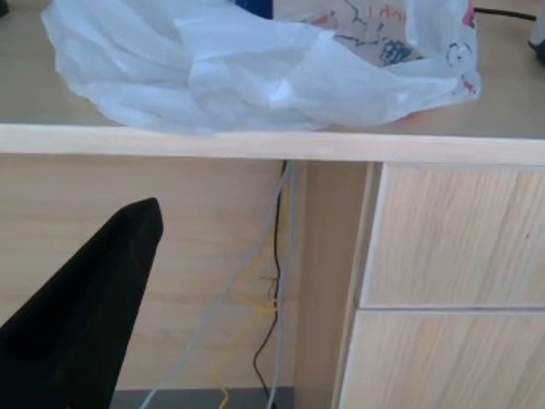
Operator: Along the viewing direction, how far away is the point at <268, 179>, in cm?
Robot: Looks like 83.8 centimeters.
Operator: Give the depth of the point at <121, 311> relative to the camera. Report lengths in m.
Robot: Estimated at 0.103 meters.
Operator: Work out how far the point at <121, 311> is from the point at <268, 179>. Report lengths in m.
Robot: Roughly 0.738 meters.
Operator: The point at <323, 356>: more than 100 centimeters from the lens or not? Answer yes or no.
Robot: No.
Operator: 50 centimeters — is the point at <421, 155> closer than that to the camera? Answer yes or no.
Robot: Yes.
